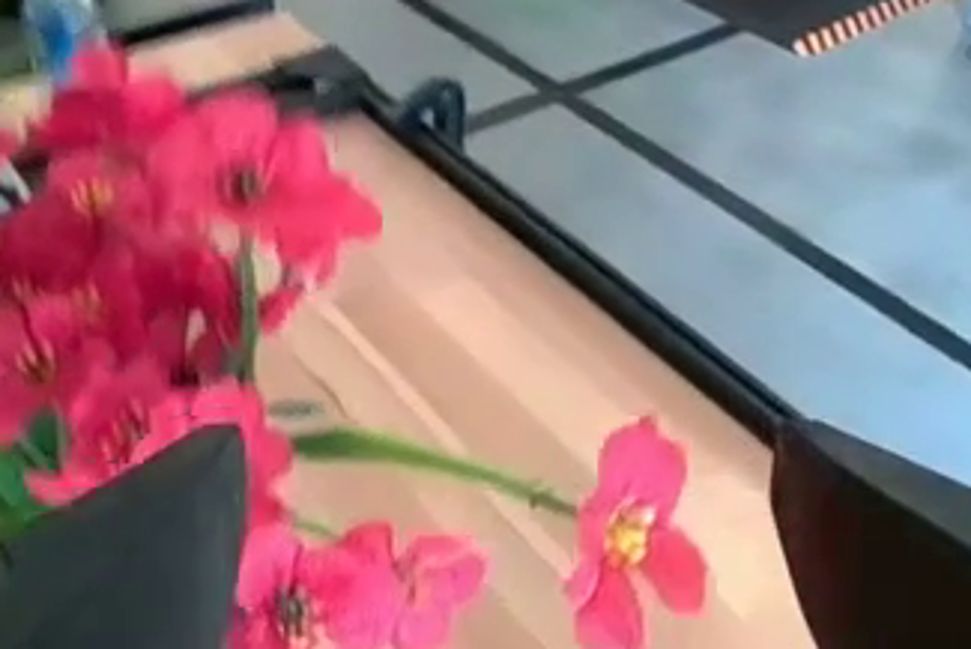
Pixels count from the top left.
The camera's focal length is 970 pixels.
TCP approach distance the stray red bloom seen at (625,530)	0.031 m
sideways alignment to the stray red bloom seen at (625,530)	0.020 m right
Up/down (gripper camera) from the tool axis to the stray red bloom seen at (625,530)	down
